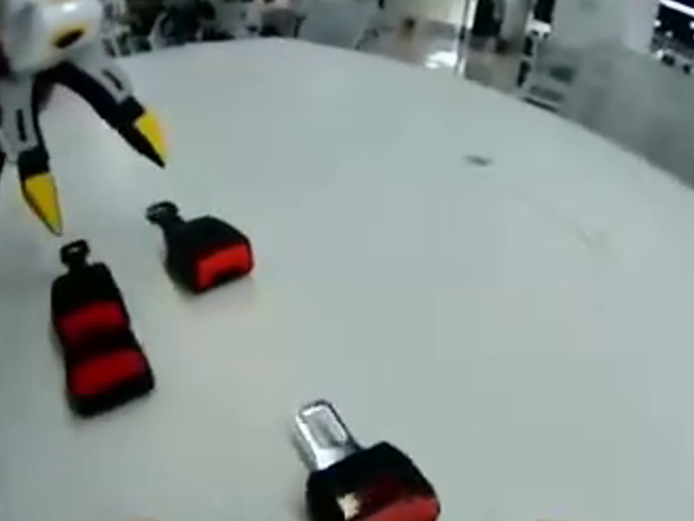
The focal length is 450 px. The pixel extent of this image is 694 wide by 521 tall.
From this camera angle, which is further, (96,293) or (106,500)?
(96,293)

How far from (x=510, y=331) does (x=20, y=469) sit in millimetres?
338

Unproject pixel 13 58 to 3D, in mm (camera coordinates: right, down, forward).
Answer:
(-221, -151, 221)

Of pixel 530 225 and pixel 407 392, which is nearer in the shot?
pixel 407 392

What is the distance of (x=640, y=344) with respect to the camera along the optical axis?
0.318 metres

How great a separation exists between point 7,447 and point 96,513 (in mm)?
78

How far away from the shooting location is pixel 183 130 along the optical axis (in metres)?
0.650

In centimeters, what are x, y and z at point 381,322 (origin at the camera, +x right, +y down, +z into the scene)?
(2.4, 4.3, 31.0)

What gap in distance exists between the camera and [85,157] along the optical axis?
21.96 inches

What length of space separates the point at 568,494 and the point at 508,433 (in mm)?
52

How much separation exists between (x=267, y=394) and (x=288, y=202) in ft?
0.811

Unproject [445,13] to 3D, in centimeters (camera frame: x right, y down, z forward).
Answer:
(114.8, -290.2, 456.4)

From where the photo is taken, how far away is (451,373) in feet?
0.899

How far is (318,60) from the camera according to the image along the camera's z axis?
129.4 centimetres

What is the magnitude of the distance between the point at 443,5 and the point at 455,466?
5438mm

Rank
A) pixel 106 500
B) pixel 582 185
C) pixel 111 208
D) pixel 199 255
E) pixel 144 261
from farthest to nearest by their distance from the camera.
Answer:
pixel 582 185
pixel 111 208
pixel 144 261
pixel 199 255
pixel 106 500

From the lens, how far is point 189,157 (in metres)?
0.551

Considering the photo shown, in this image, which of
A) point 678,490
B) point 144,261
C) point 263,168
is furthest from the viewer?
point 263,168

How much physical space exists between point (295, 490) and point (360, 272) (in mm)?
195

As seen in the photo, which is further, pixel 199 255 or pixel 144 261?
pixel 144 261

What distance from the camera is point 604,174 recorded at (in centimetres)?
69.3

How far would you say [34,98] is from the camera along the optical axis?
0.880 ft

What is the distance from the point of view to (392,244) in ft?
1.311
